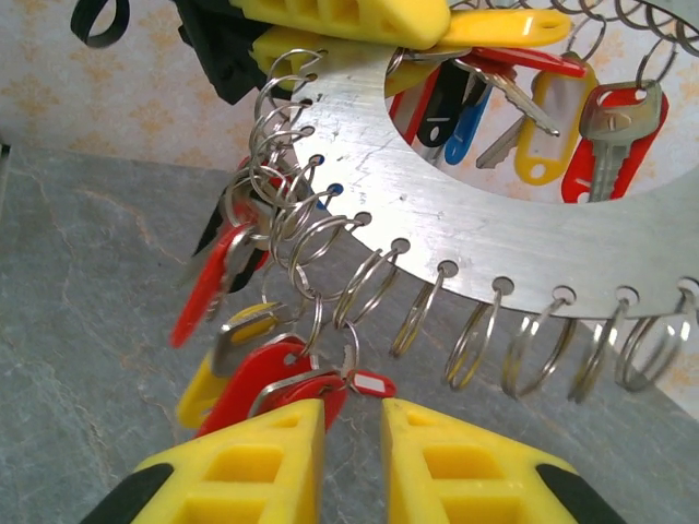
> In this photo, is the red-tagged key at column 532, row 59 on the left or the right side of the gripper?
Right.
> Which lateral direction in the image, right or left, should the silver key at column 613, row 128 be shifted to align with the gripper?
Left.
